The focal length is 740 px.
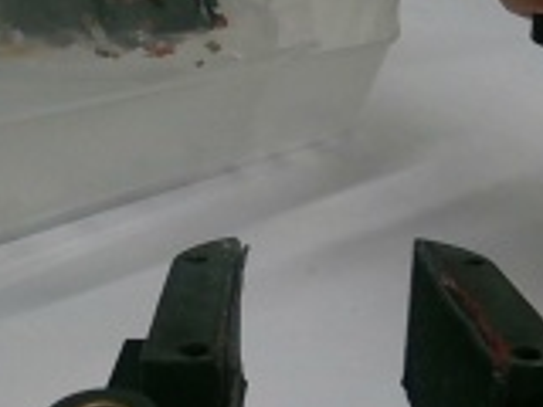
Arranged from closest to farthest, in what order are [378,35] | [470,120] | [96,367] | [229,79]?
1. [96,367]
2. [229,79]
3. [378,35]
4. [470,120]

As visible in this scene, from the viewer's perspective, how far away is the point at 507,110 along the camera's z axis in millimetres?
415

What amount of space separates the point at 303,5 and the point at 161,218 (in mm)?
148

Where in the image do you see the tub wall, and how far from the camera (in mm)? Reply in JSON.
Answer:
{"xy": [96, 130], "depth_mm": 236}

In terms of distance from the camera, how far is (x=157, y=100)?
9.73 inches

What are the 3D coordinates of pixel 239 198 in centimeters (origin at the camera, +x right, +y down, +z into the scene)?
(-1.3, -0.2, 28.9)

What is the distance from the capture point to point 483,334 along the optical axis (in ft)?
0.26

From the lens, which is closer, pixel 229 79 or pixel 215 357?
pixel 215 357

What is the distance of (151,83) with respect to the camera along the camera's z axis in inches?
9.55

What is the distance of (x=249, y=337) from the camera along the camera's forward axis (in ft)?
0.75

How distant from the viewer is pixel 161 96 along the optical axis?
0.25 m

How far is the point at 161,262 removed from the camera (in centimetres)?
24.8

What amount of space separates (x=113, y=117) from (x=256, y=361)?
0.09 meters

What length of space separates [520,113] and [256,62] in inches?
8.04

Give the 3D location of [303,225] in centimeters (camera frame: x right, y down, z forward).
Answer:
(1.2, 0.9, 28.4)

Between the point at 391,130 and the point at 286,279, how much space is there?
13.5cm

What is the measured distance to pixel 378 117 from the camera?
1.228 ft

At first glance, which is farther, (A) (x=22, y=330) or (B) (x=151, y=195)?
(B) (x=151, y=195)
